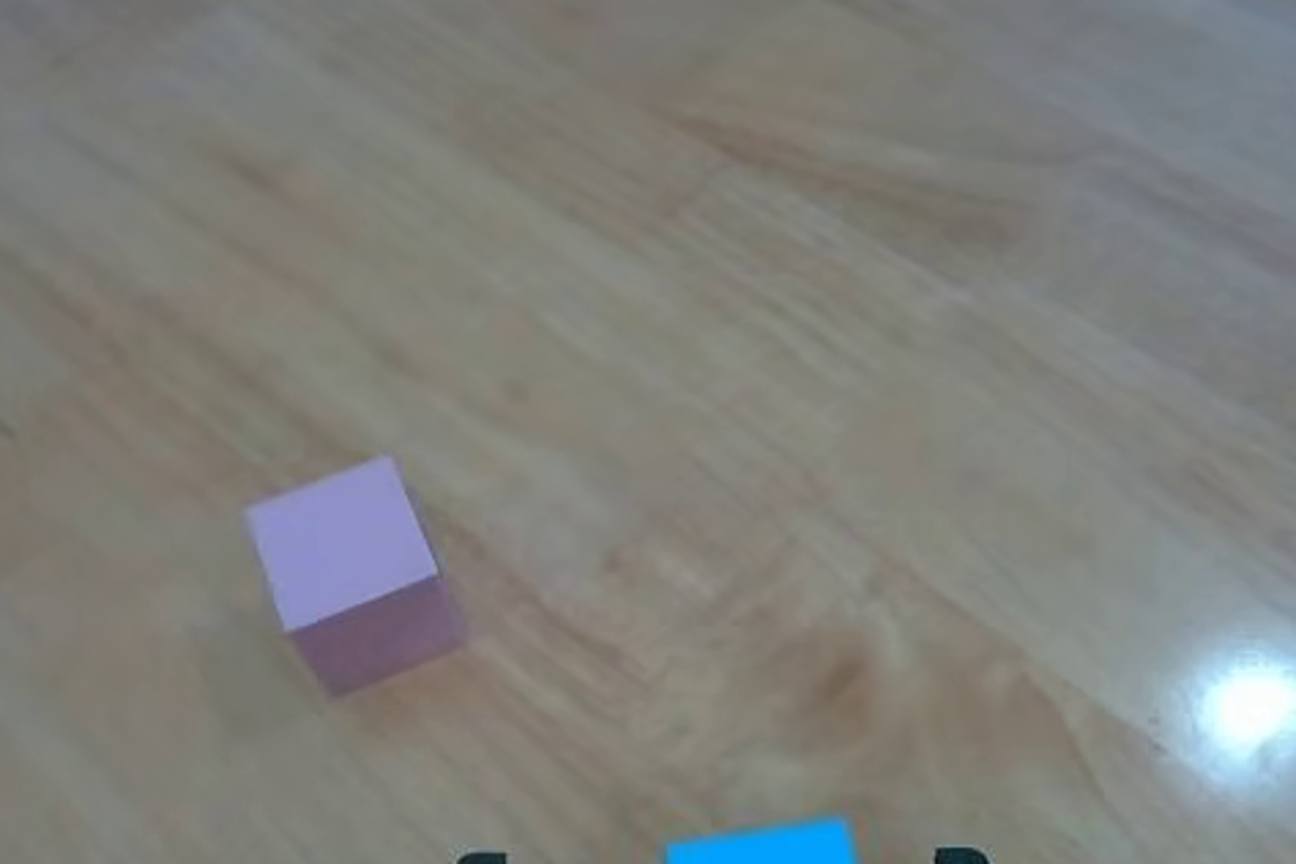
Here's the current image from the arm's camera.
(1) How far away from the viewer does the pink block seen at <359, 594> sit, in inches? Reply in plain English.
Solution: From the viewpoint of this photo, the pink block seen at <359, 594> is 7.7 inches away.
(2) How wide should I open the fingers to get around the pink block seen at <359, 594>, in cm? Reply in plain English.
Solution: The pink block seen at <359, 594> has a width of 2.9 centimeters.
